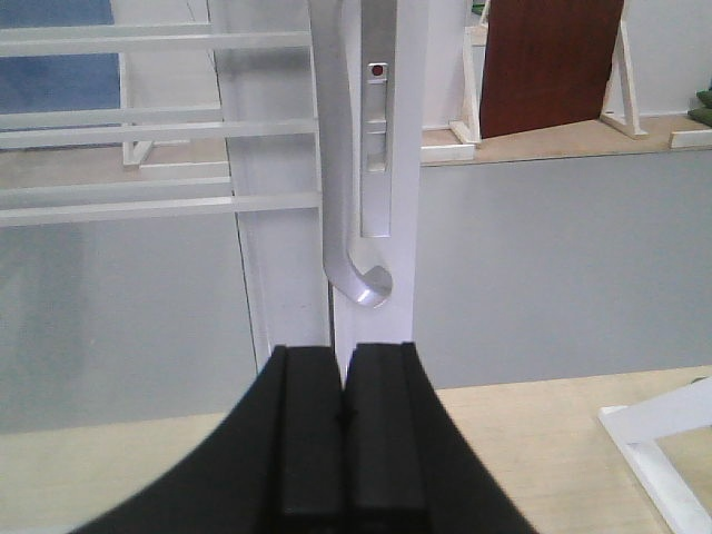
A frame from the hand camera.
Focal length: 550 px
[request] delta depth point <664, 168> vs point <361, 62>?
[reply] ~2.23 m
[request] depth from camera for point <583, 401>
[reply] ~1.38 m
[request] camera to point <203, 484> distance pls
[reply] ~0.07 m
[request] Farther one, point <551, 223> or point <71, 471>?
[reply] point <551, 223>
